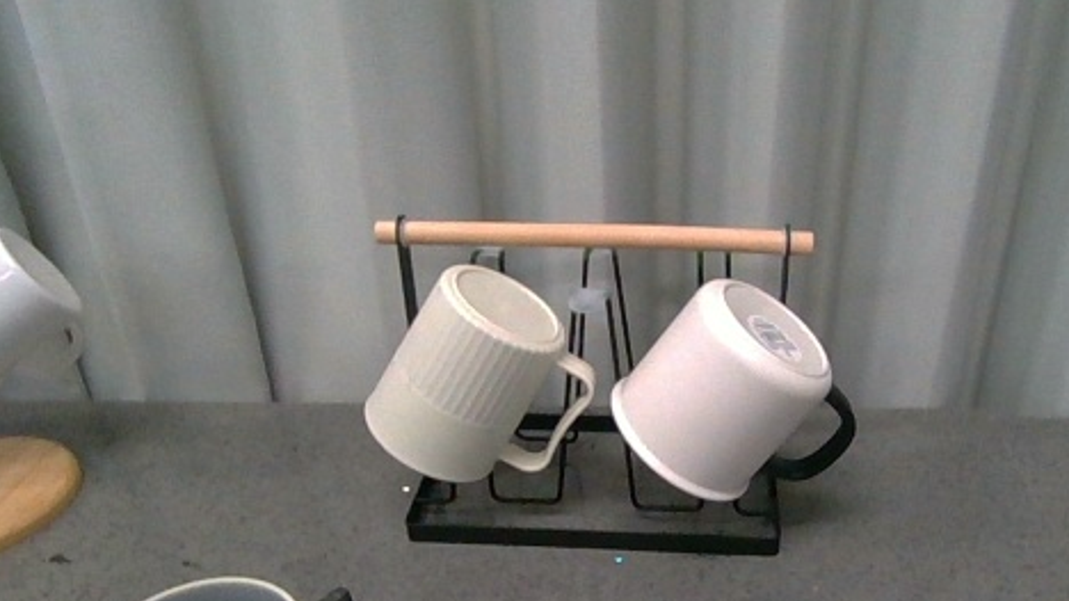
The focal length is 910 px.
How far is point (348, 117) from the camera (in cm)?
58.5
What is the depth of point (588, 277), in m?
0.554
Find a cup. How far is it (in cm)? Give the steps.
Pixel: (464, 375)
Edge pixels: (430, 477), (540, 298)
Size in pixels = √((540 - 430)² + (477 - 298)²) = 210 px
Actual size ≈ 11.6 cm
Distance from the camera = focal length × actual size / size in pixels = 910 × 11.6 / 210 = 50.3 cm
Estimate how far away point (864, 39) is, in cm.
60.1
